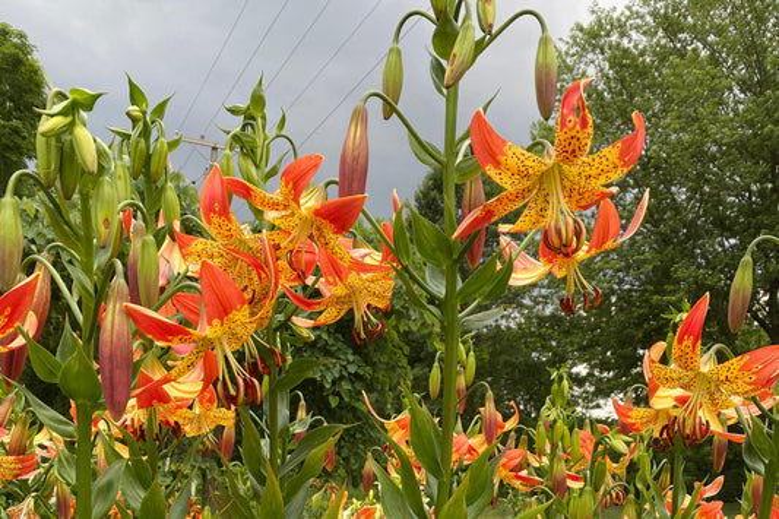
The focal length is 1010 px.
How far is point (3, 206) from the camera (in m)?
0.81
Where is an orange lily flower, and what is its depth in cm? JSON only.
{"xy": [551, 170], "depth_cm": 86.6}
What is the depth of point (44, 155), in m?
0.82
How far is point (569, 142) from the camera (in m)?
0.83
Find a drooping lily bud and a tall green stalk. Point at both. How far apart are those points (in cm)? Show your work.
Drooping lily bud: at (116, 350), depth ≈ 73.9 cm
Tall green stalk: at (450, 304), depth ≈ 80.0 cm
Offset across the image ≈ 25.2 cm
Depth offset = 80.0 − 73.9 = 6.1 cm
Distance = √(offset across the image² + depth offset²) = √(25.2² + 6.1²) = 25.9 cm
